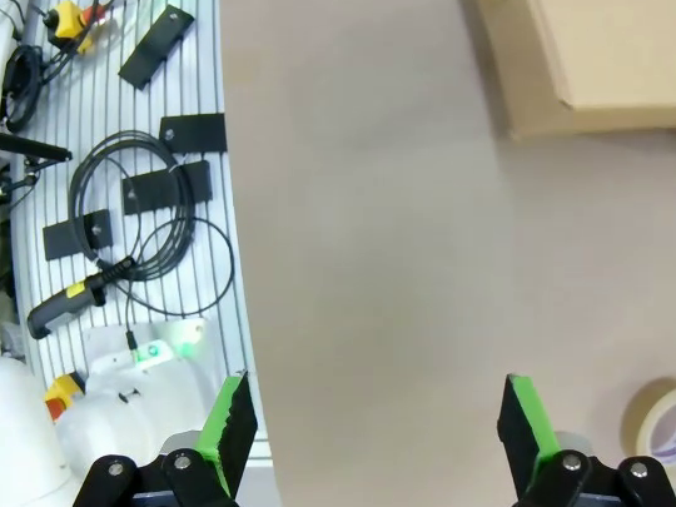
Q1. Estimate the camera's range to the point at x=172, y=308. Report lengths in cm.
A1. around 65.8 cm

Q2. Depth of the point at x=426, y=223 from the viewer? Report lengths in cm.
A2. around 46.5 cm

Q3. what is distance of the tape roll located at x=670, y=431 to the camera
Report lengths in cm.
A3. around 41.9 cm

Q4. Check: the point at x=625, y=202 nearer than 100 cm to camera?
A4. yes

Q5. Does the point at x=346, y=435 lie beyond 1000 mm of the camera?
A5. no

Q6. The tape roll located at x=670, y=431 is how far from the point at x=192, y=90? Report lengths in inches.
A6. around 32.6 in

